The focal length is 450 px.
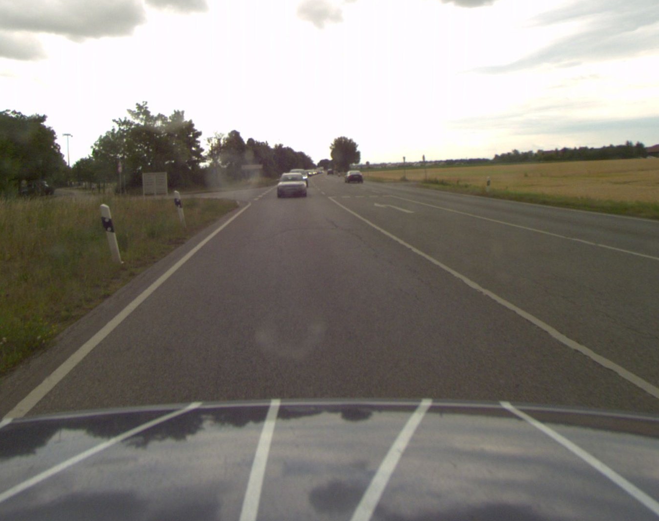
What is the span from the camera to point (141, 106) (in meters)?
42.8

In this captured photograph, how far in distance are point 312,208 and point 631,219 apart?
10.8 metres

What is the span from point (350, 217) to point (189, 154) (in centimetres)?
3537

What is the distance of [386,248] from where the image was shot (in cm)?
961

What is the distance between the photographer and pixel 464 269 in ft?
25.3

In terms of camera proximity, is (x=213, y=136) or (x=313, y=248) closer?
(x=313, y=248)

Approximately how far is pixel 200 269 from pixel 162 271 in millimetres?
628

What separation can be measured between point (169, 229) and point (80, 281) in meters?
4.11

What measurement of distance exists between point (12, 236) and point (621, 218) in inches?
673

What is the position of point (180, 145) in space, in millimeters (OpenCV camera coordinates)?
(-16778, -12699, 47257)

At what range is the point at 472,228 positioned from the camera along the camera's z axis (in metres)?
12.6

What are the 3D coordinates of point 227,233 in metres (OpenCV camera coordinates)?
(-2.78, -0.71, 11.77)

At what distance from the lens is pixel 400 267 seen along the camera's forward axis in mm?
7751

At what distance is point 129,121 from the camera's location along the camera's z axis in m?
44.7

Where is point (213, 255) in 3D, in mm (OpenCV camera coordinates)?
(-2321, -93, 8714)

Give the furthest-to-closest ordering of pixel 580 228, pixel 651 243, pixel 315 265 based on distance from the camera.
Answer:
pixel 580 228
pixel 651 243
pixel 315 265

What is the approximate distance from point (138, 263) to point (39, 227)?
4.92 m

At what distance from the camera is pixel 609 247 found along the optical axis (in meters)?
9.78

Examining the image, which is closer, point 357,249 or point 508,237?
point 357,249

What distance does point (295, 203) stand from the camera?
22.7 m

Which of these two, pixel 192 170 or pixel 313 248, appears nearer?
pixel 313 248

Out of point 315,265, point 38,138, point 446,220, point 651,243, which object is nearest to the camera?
point 315,265

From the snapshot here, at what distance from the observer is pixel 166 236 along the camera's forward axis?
34.9 ft
